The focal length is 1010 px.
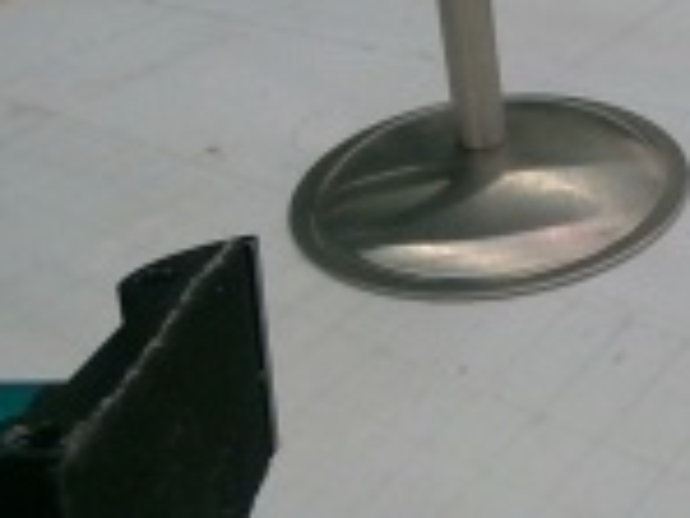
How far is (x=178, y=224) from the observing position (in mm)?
393

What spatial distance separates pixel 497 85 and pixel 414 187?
4.8 centimetres

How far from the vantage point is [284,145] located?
434 mm

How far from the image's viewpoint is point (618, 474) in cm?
24.2

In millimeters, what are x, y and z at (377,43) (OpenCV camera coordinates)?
(18, -110, 517)

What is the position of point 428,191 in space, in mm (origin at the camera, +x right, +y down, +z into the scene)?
(31, -24, 363)

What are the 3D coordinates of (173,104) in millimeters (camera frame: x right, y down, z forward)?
(-77, -73, 494)

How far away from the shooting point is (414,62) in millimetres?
490

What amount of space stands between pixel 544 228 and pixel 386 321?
0.06m

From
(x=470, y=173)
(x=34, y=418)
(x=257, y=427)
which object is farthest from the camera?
(x=470, y=173)

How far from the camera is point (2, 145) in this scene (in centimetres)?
48.5

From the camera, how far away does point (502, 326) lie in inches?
11.85

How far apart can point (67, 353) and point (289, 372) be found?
7.6 centimetres

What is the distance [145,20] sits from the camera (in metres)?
0.61

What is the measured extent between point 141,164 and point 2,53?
0.662 feet

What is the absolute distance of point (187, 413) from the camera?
87mm

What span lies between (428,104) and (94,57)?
0.687ft

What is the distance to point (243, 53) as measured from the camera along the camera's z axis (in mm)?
539

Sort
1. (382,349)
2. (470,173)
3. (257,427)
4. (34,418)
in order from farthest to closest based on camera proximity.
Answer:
(470,173) → (382,349) → (257,427) → (34,418)

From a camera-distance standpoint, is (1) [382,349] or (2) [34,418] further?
(1) [382,349]

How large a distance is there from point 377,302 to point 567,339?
6.5cm

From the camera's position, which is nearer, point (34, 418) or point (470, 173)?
point (34, 418)
